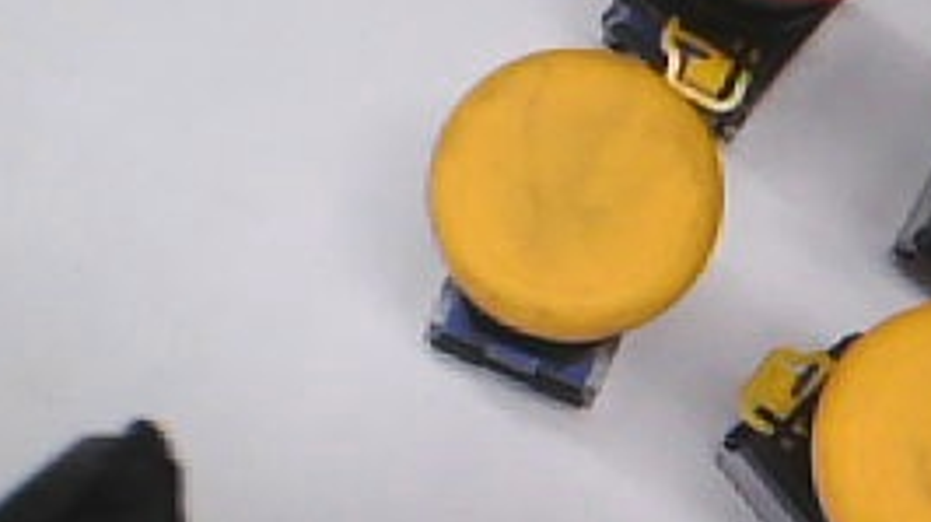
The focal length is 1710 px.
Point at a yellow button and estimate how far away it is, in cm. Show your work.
Position in the image: (572, 173)
Endpoints: (577, 50), (577, 341)
Apparent size = 341 - 50 = 291 px
Actual size ≈ 3.8 cm
Depth = focal length * actual size / apparent size = 1710 * 3.8 / 291 = 22.3 cm
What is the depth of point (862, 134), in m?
0.302
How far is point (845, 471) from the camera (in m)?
0.212
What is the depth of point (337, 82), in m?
0.297
